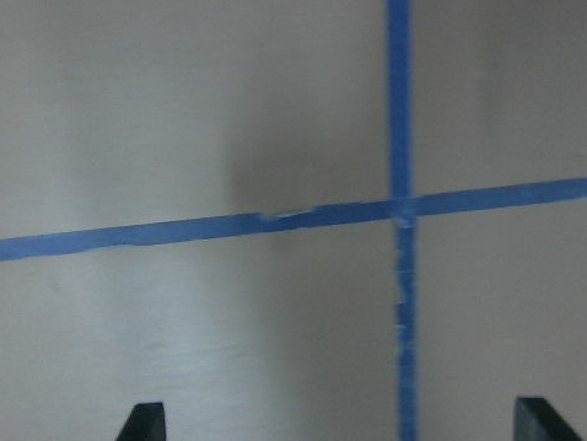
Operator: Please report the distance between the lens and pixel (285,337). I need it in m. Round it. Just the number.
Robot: 0.27
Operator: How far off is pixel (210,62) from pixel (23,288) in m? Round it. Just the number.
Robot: 0.13
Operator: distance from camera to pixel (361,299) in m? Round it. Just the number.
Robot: 0.27
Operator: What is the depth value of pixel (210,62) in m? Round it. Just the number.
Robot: 0.24
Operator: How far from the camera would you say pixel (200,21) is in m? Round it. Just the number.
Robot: 0.23
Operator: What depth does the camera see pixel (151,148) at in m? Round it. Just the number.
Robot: 0.25
